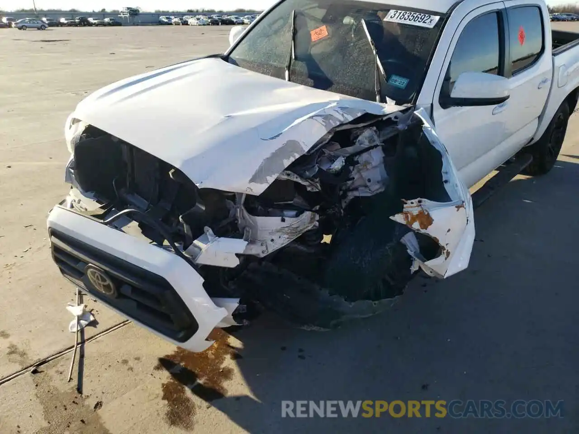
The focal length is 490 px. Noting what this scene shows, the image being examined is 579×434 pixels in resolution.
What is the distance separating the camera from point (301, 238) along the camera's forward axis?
260cm

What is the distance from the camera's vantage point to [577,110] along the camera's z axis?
9.00 metres

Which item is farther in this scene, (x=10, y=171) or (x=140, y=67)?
(x=140, y=67)

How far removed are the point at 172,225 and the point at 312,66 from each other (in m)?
1.55

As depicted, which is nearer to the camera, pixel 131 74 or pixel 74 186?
pixel 74 186

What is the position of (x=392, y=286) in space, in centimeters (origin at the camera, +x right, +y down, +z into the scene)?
(57, 38, 269)

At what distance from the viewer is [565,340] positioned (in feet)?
9.69

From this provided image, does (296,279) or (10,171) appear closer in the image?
(296,279)

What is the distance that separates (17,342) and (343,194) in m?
2.03

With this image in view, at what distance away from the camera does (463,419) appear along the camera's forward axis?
2.43m

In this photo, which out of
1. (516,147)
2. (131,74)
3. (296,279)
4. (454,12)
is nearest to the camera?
(296,279)

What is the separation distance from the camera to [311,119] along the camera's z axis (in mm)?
2318

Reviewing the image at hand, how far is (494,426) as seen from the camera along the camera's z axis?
7.86 ft

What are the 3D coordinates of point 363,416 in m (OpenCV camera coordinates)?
(0.37, 0.99, 2.42)

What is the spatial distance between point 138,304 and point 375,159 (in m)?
1.42

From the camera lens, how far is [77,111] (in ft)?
8.68

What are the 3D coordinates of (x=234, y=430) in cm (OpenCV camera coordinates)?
(-26, 101, 231)

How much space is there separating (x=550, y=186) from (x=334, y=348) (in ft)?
12.0

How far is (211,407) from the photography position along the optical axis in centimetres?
243

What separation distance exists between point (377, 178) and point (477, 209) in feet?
7.84

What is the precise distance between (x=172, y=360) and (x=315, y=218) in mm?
1150

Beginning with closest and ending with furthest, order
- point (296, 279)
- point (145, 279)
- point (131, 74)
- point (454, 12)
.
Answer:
point (145, 279) → point (296, 279) → point (454, 12) → point (131, 74)

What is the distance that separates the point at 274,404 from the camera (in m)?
2.46
